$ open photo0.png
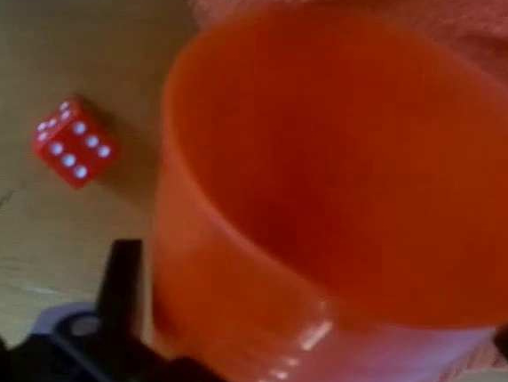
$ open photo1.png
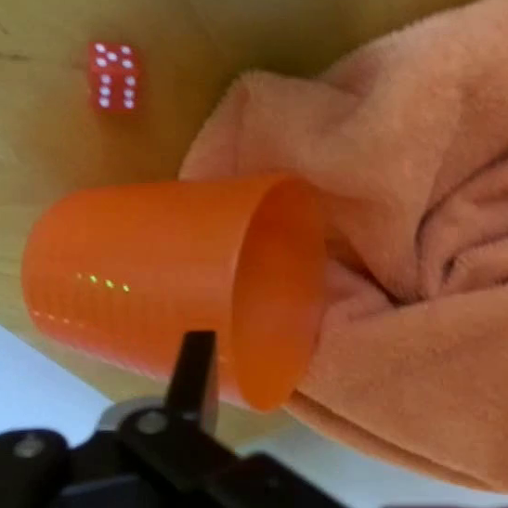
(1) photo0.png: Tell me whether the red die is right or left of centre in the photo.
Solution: Left.
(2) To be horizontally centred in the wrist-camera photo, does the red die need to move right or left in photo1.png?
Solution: Right.
